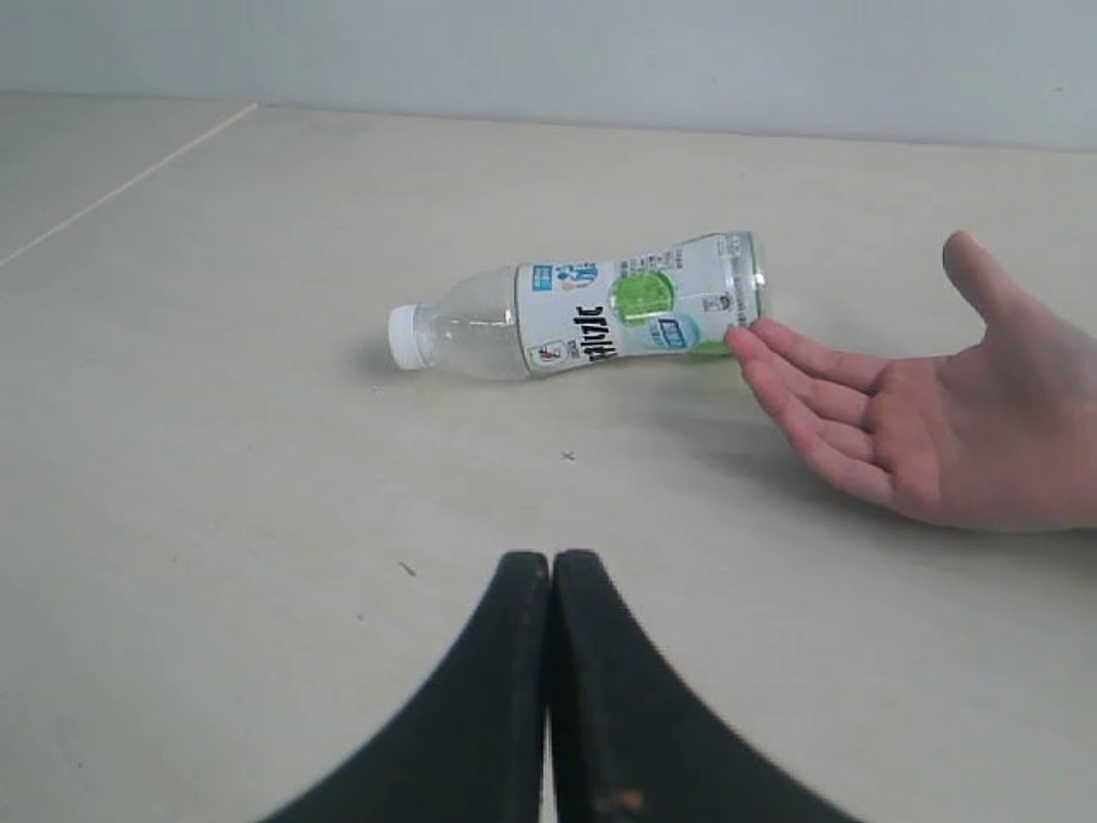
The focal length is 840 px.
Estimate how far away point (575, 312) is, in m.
0.48
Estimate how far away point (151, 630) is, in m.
0.44
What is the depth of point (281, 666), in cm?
40.7
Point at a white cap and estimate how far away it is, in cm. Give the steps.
Pixel: (408, 359)
Opposite edges: (400, 306), (411, 370)
Size in pixels = sqrt((411 - 400)^2 + (370 - 306)^2) = 65 px
True size: about 4.1 cm
Distance = focal length * true size / size in pixels = 840 * 4.1 / 65 = 53.0 cm
